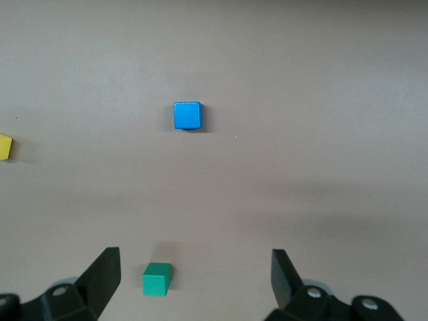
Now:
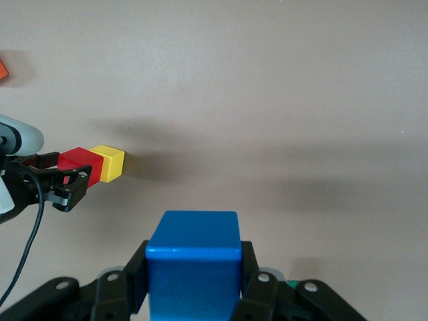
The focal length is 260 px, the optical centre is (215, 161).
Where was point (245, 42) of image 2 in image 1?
[113, 58]
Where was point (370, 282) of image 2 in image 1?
[217, 267]
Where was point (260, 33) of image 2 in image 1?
[124, 52]
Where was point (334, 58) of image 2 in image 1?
[180, 76]
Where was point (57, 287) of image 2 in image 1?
on the gripper
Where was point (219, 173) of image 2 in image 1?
[91, 164]
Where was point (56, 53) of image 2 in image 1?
out of view
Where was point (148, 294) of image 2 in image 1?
on the gripper
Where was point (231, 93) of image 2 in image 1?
[101, 98]
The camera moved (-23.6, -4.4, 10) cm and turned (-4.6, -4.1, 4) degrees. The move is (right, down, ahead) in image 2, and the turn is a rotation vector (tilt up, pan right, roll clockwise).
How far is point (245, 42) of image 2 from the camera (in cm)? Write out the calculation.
Same point in image 1: (113, 58)
Lens distortion: small
Without the rotation = (113, 58) rotated by (4.6, 4.1, -4) degrees = (123, 43)
Parallax in x = 123 - 245 = -122 px
Pixels from centre = 123 - 215 = -92 px
Depth = (focal length * move right - pixels from centre * move ahead) / parallax = (260 * (-23.6) - (-92) * 10) / (-122) = (-6136 - (-920)) / (-122) = -5216 / (-122) = 42.8 cm
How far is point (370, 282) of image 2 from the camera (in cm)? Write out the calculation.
Same point in image 1: (217, 267)
Lens distortion: small
Without the rotation = (217, 267) rotated by (4.6, 4.1, -4) degrees = (242, 243)
Parallax in x = 242 - 370 = -128 px
Pixels from centre = 242 - 215 = 27 px
Depth = (focal length * move right - pixels from centre * move ahead) / parallax = (260 * (-23.6) - 27 * 10) / (-128) = (-6136 - 270) / (-128) = -6406 / (-128) = 50.0 cm
